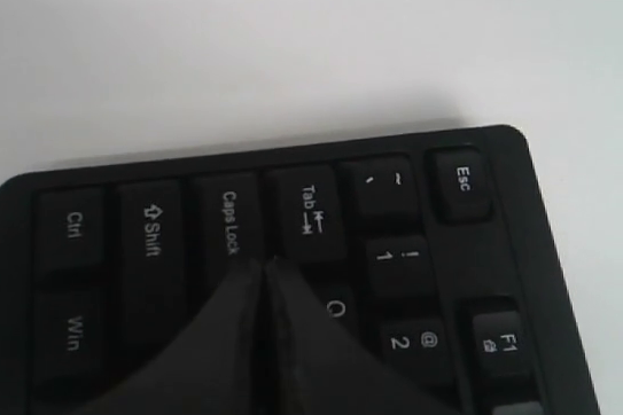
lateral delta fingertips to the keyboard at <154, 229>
left 1.0 inches
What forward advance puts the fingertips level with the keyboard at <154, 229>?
0.8 inches
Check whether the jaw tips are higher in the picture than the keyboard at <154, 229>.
no
